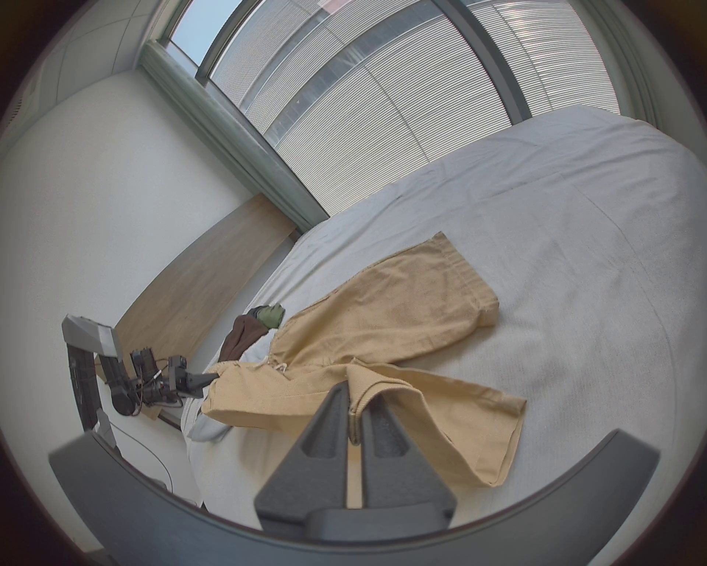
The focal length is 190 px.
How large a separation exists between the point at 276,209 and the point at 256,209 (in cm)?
16.8

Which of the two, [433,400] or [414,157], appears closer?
[433,400]

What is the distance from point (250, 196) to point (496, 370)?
1636mm

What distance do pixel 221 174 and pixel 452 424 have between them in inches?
67.44

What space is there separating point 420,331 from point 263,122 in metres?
1.602

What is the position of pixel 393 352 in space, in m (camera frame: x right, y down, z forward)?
(0.049, 0.084, 0.223)

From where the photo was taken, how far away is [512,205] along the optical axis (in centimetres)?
27.7

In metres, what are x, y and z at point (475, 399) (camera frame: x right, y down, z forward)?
(0.115, 0.109, 0.143)

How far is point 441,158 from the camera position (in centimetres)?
75.7

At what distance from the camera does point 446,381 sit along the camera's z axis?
16.2cm

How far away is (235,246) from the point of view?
1044 millimetres

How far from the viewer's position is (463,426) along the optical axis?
133 mm

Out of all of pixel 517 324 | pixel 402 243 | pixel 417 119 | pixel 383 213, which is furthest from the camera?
pixel 417 119

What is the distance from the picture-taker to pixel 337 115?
0.896 meters

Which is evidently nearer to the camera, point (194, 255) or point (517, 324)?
point (517, 324)

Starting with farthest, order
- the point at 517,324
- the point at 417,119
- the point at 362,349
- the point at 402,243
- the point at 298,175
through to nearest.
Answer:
1. the point at 298,175
2. the point at 417,119
3. the point at 402,243
4. the point at 362,349
5. the point at 517,324

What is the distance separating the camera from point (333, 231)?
3.068ft

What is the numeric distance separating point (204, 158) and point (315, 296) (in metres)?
1.451

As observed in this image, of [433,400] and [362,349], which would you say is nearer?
[433,400]

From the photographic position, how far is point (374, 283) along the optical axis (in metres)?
0.367

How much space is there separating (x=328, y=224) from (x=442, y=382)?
1.094m

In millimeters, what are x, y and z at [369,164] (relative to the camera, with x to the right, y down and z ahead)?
(99, -726, 1057)

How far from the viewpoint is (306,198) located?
1254mm
